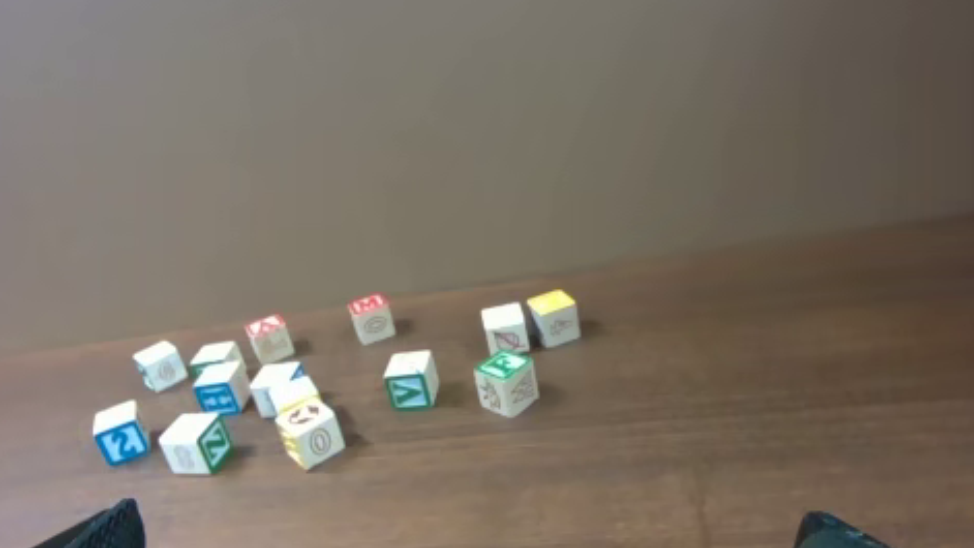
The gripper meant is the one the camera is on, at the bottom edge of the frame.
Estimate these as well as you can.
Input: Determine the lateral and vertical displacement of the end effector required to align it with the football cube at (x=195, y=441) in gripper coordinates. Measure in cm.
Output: left 17.9, down 19.4
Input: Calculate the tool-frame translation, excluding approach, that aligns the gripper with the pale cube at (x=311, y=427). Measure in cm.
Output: left 10.0, down 17.7
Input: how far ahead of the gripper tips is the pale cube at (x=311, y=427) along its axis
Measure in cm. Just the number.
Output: 27.7
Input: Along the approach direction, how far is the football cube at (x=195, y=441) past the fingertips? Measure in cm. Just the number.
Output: 28.4
